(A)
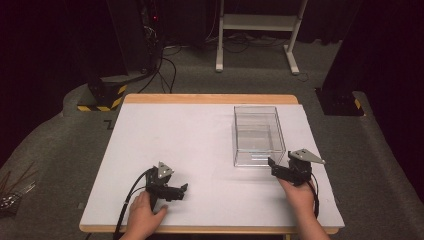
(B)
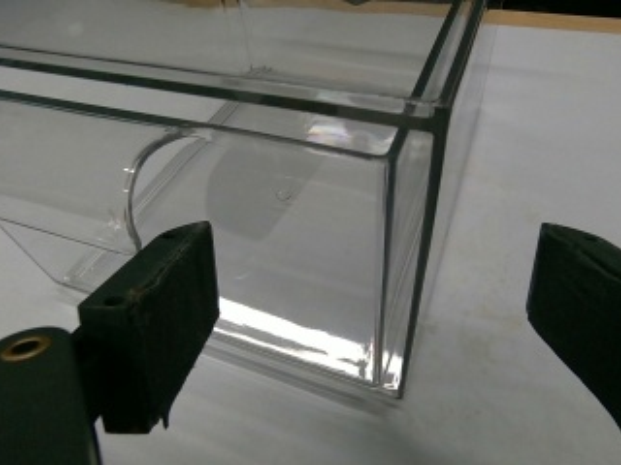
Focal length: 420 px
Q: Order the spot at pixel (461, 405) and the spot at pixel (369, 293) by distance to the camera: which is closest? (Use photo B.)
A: The spot at pixel (461, 405)
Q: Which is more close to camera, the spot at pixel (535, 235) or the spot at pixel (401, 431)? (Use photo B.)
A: The spot at pixel (401, 431)
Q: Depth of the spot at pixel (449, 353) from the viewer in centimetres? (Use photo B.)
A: ~15.1 cm
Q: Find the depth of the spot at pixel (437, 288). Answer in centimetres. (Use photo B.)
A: ~17.0 cm
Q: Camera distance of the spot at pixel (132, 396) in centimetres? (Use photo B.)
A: ~6.9 cm
